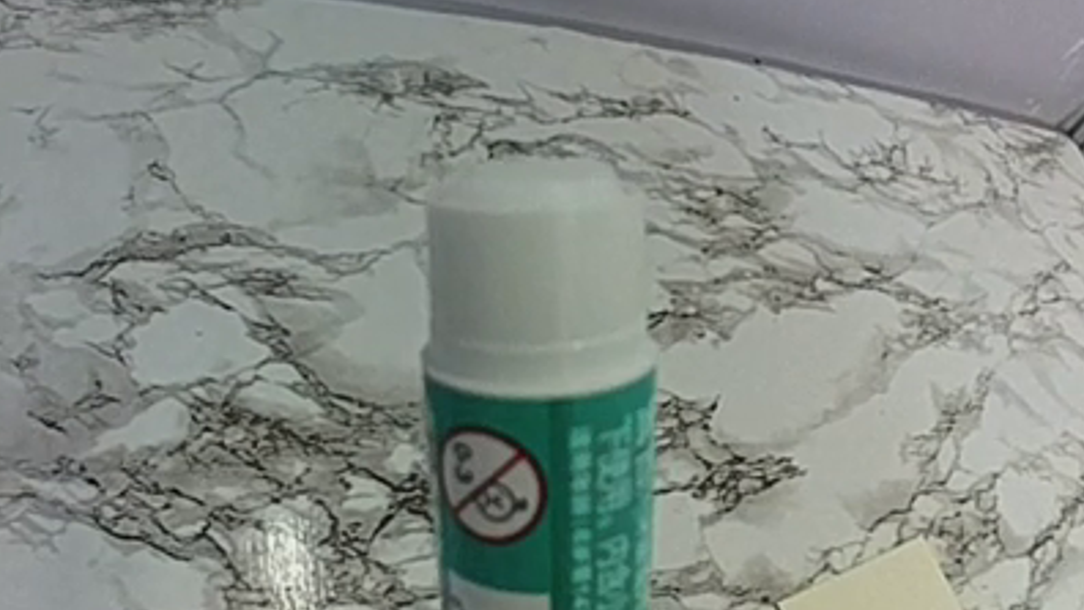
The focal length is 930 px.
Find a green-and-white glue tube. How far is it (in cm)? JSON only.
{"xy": [540, 348], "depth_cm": 7.0}
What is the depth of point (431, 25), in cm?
55.2
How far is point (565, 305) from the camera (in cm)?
7.0
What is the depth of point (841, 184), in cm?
61.3
